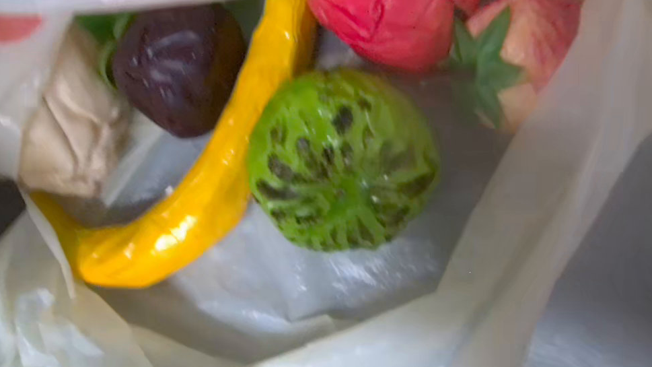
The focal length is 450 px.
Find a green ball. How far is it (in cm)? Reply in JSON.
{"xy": [345, 165], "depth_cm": 15.0}
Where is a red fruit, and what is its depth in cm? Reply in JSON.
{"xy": [390, 14], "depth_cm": 16.6}
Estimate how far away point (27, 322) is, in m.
0.187
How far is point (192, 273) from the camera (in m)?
0.224
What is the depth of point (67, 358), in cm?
18.4
